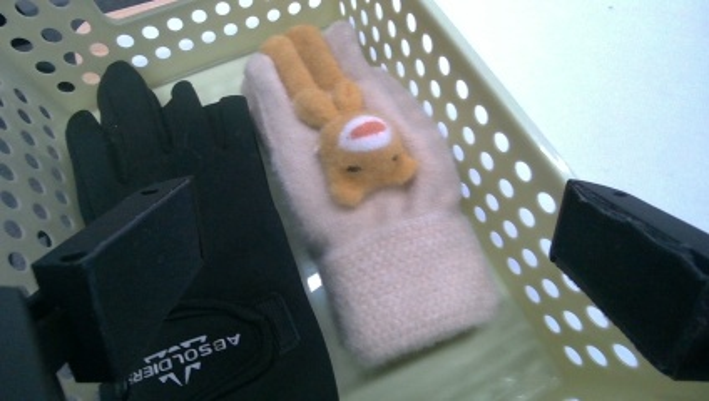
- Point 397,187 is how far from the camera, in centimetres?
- 16.6 centimetres
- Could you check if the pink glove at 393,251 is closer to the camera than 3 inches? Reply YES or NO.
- NO
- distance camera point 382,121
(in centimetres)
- 16.0 centimetres
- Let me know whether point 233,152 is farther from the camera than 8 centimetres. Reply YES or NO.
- YES
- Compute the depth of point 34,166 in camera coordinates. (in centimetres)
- 18.0 centimetres
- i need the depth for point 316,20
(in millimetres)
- 250 millimetres
